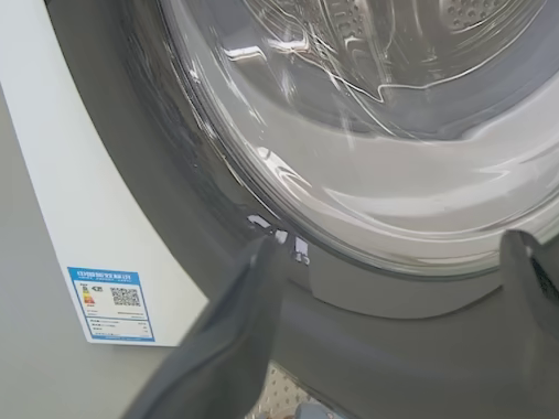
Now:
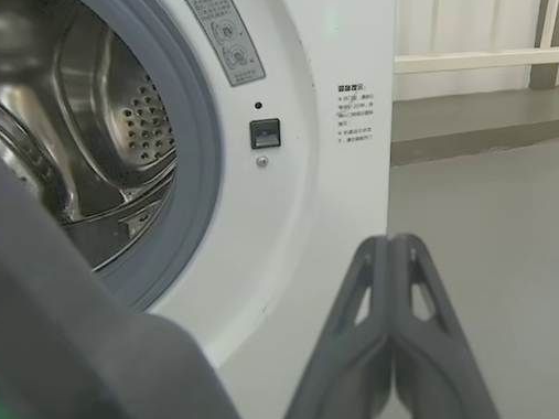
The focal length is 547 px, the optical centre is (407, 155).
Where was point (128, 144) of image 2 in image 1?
[448, 9]
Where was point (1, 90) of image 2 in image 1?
out of view
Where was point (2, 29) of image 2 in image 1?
out of view
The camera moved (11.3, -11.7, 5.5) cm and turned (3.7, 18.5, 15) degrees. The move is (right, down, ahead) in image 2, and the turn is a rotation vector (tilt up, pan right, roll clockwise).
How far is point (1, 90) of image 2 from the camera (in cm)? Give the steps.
Match in image 1: out of view, so can't triangulate
Estimated depth ≈ 56.4 cm
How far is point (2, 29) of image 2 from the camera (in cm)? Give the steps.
Match in image 1: out of view, so can't triangulate
Estimated depth ≈ 53.7 cm
